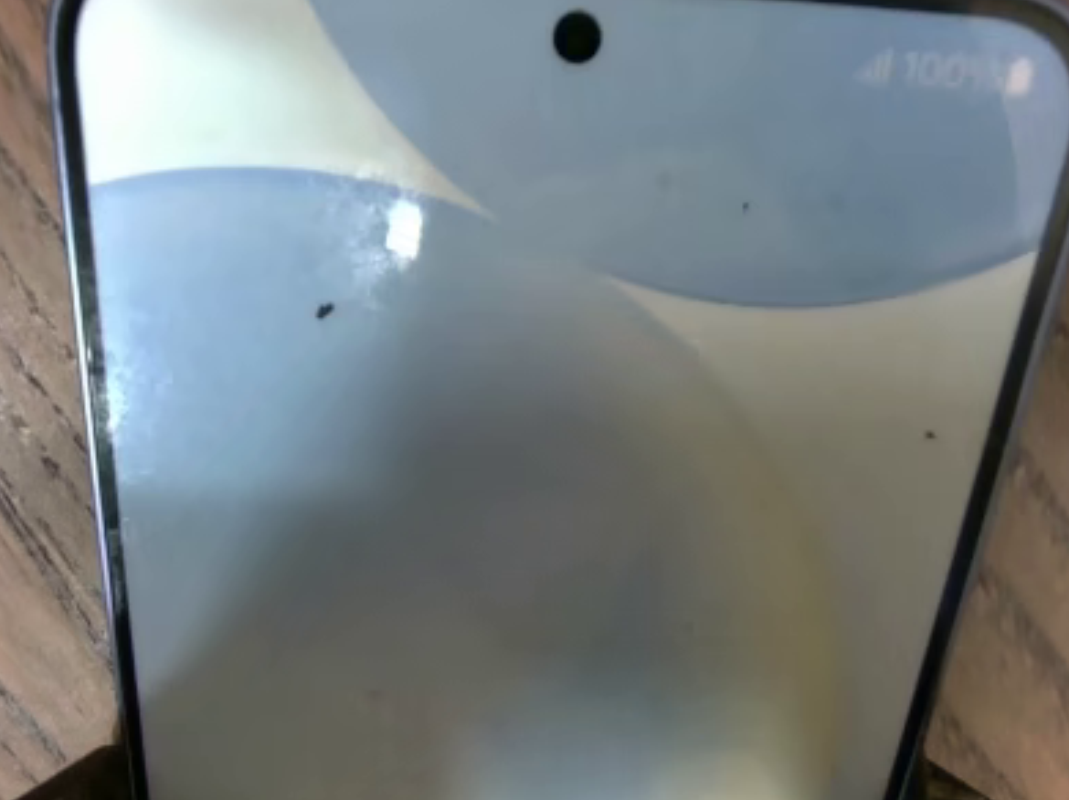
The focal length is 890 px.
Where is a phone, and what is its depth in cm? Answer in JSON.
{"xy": [568, 264], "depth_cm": 6.7}
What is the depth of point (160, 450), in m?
0.07
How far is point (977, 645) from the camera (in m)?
0.09
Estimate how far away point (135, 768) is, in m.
0.09
